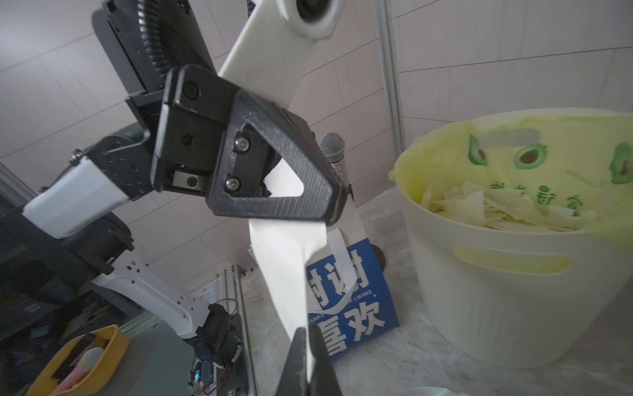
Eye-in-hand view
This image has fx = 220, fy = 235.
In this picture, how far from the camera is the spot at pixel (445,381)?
Roughly 14.7 inches
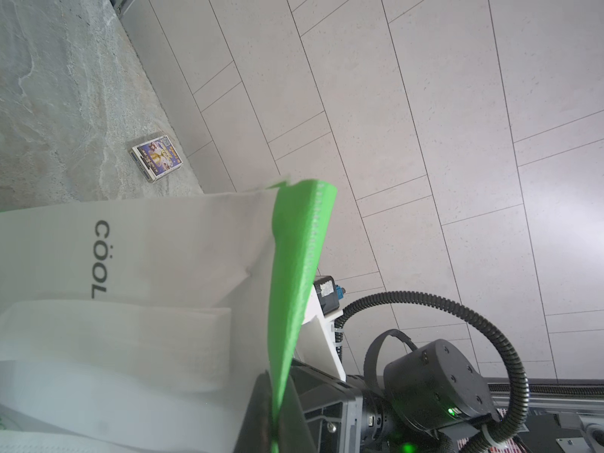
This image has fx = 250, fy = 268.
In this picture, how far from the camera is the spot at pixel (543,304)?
Roughly 19.9 inches
